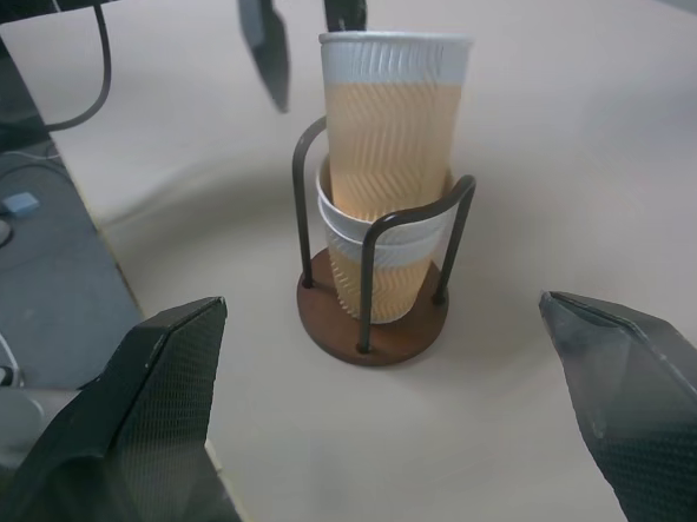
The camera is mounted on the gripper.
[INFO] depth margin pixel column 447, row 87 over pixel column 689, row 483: 13.4 cm
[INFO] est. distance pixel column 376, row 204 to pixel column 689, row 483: 18.0 cm
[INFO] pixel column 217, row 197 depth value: 38.4 cm
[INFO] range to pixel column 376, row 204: 22.9 cm
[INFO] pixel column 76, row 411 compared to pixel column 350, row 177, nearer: pixel column 76, row 411
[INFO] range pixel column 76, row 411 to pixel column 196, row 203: 33.8 cm
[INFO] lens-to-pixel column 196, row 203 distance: 38.0 cm
